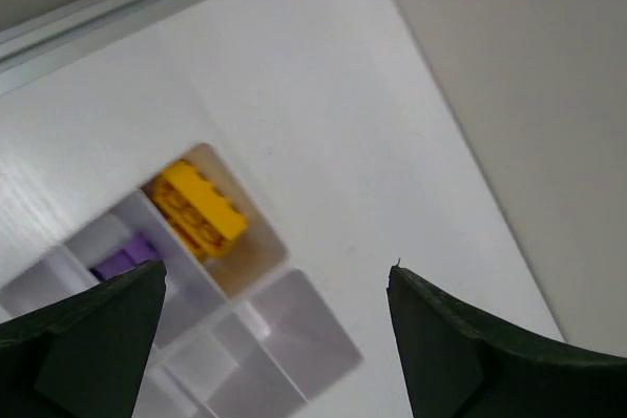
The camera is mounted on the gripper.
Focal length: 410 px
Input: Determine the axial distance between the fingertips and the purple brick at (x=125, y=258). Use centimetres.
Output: 8.0
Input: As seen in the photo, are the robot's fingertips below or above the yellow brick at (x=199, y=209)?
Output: below
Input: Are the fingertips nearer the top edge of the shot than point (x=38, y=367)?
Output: yep
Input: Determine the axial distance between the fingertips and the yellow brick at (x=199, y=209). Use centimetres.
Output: 9.5
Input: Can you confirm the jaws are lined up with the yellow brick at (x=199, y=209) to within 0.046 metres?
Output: nope
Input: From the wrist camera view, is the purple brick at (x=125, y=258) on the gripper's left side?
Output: yep
